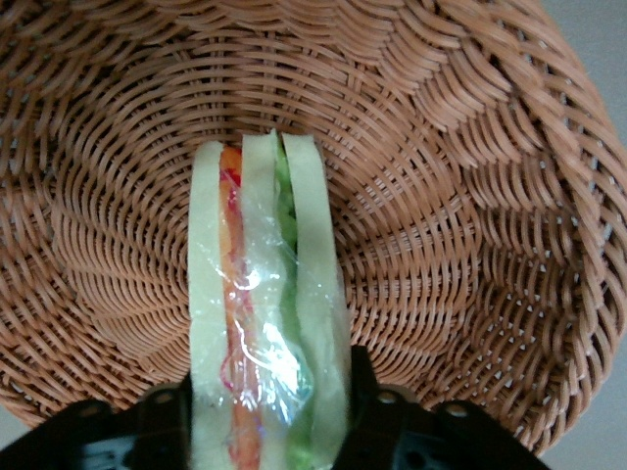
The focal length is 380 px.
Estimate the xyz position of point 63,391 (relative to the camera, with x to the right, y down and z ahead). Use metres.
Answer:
(-0.142, 0.085, 0.212)

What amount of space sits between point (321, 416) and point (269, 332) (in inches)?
1.19

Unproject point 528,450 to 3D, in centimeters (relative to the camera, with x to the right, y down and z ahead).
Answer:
(5.1, 5.1, 9.1)

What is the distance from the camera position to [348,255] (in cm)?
17.4

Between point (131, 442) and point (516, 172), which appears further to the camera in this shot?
point (516, 172)

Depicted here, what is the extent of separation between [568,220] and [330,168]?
8.8 cm

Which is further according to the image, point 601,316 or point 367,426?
point 601,316

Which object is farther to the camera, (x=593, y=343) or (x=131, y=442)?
(x=593, y=343)

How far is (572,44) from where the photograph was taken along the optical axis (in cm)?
14.3

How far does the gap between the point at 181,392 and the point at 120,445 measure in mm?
21

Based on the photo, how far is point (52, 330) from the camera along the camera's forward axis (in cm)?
21.0

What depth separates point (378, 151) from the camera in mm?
156

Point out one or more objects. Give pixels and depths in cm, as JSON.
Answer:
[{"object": "triangular white-bread sandwich", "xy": [265, 324], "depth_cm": 11.7}, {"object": "reddish-brown wicker basket", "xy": [470, 246], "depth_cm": 16.9}]

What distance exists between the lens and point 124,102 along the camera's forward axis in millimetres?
158

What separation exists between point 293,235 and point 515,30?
85mm

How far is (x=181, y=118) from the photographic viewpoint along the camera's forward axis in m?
0.16

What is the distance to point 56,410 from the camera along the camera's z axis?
210mm

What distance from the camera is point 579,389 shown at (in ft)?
0.48
